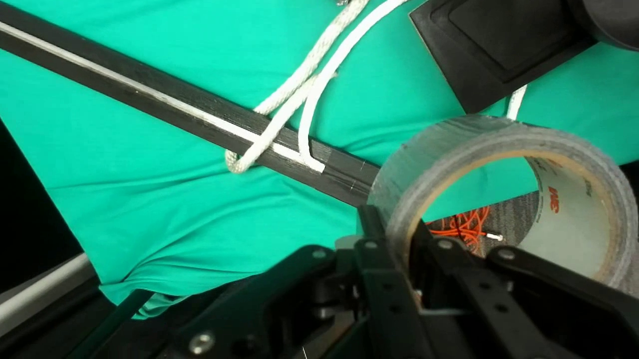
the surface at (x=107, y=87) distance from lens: 55.4 cm
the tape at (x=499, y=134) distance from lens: 12.8 cm
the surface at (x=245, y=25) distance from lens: 50.6 cm
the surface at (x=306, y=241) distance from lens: 60.6 cm
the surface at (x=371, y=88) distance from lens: 50.4 cm
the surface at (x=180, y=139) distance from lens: 57.9 cm
